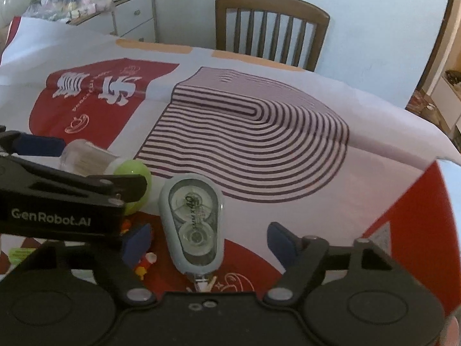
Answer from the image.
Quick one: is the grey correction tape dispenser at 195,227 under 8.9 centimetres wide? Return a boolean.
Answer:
true
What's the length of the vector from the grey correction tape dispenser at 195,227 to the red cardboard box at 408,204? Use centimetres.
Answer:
roughly 15.5 centimetres
